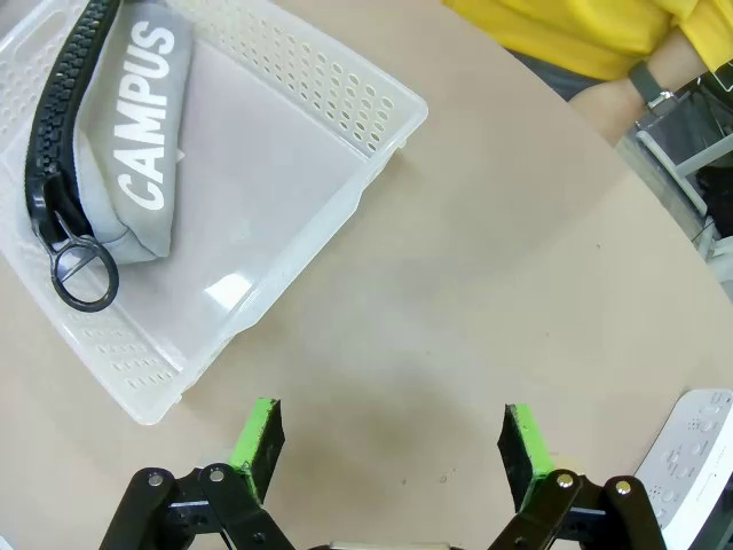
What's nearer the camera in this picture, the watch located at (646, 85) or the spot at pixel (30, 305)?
It looks like the spot at pixel (30, 305) is nearer.

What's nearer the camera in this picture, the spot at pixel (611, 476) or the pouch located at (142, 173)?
It looks like the pouch located at (142, 173) is nearer.

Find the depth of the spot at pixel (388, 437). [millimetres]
I'd estimate 250 mm.

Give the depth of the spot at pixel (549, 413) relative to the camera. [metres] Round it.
Looks like 0.26 m.

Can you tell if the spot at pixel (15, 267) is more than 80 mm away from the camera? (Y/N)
Y

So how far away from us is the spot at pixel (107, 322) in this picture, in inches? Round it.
About 8 in.

